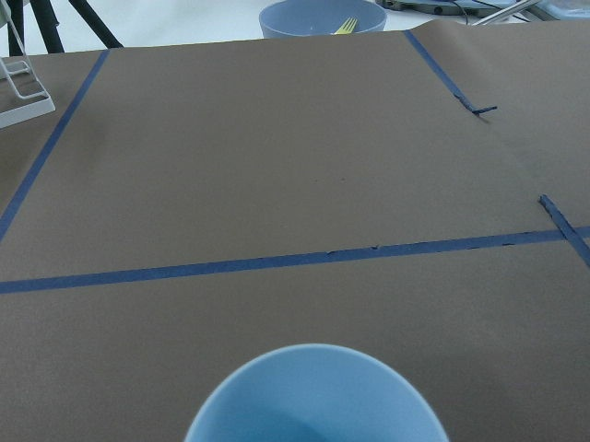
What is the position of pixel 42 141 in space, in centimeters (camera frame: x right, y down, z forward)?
(-23.6, -7.7, 39.9)

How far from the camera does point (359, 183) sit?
0.340m

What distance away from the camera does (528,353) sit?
0.755 ft

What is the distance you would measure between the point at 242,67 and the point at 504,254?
0.361m

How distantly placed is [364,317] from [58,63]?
1.638 feet

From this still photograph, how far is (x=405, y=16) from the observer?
0.922 metres

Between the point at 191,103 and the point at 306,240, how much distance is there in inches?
9.11

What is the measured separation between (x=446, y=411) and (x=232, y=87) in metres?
0.380

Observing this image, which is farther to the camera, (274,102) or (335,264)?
(274,102)

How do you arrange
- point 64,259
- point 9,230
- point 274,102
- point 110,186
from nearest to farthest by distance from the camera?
1. point 64,259
2. point 9,230
3. point 110,186
4. point 274,102

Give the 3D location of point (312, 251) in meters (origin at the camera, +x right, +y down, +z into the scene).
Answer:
(0.011, 0.019, 0.289)

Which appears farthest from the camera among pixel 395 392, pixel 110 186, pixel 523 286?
pixel 110 186

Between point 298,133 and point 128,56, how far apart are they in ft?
0.929

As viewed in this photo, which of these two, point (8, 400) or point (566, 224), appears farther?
point (566, 224)

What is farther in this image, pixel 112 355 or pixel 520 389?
pixel 112 355

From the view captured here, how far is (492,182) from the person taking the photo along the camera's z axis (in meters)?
0.337

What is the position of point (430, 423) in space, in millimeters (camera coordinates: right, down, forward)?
(46, 69, 147)

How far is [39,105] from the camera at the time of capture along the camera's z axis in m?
0.431

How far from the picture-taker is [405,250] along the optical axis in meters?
0.287

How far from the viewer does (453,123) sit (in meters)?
0.402

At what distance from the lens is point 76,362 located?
0.769 ft

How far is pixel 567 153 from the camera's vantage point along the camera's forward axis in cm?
36.3

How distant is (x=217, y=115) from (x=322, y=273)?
0.226 metres
